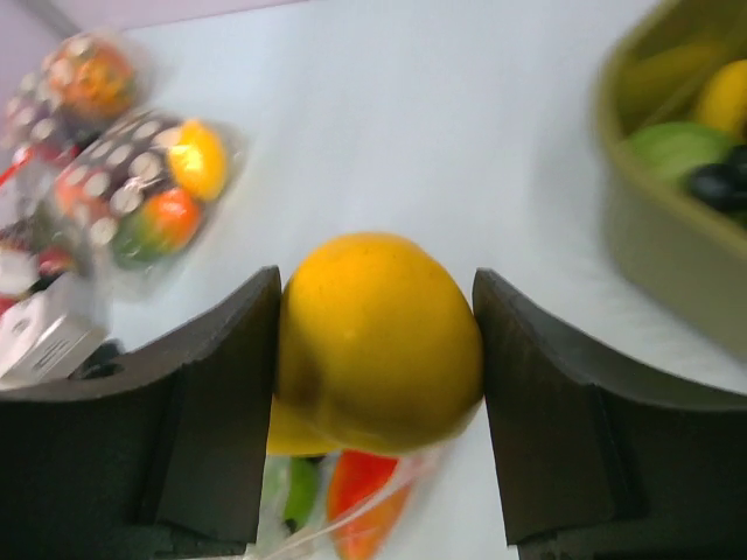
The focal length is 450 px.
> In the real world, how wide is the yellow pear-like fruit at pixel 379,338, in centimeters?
5.6cm
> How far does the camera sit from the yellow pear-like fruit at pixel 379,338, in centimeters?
11.3cm
